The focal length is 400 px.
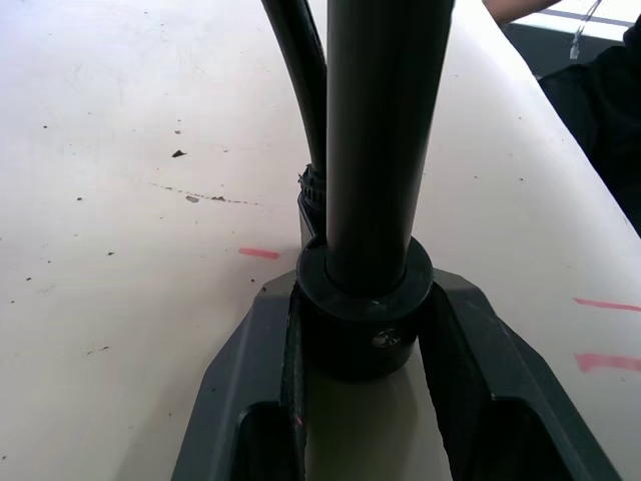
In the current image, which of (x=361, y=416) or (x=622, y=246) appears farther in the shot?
(x=622, y=246)

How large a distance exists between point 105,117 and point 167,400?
11.8 centimetres

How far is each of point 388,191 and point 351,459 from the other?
0.06 m

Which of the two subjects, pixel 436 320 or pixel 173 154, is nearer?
pixel 436 320

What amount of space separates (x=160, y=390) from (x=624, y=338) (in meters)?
0.12

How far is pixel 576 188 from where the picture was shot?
155 mm

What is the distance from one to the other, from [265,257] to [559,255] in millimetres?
93

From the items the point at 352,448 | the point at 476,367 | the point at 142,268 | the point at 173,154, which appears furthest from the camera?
the point at 173,154

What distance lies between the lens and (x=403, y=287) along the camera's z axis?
7.7cm

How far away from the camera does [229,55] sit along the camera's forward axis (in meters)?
0.20

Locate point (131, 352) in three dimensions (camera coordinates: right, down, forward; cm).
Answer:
(-4.5, 2.7, 9.4)

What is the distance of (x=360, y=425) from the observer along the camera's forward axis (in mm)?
87

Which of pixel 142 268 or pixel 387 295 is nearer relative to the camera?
pixel 387 295

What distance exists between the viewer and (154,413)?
86 millimetres

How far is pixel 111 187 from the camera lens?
5.12 inches

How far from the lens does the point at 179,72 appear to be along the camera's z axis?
0.18 metres

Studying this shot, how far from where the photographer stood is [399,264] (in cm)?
7.4

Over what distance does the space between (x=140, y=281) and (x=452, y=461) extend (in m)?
0.09

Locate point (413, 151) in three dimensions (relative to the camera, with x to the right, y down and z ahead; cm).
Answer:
(1.4, -1.3, 6.0)

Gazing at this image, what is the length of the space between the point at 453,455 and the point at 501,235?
0.08 meters

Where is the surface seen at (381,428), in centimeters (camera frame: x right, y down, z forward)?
(1.3, 4.1, 8.7)

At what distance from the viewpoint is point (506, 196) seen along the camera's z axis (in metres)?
0.15

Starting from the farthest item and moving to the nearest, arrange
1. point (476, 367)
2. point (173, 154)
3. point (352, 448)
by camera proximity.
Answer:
point (173, 154) > point (352, 448) > point (476, 367)
